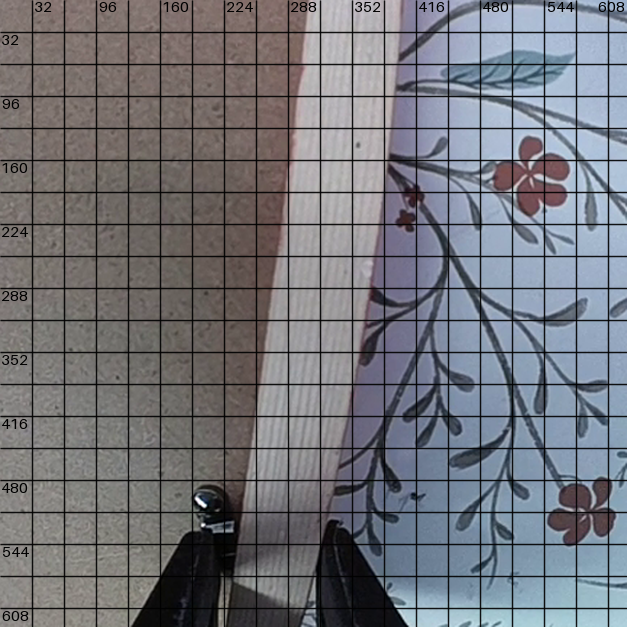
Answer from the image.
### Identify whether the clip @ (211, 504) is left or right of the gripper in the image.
left

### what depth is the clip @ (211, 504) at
9.9 cm

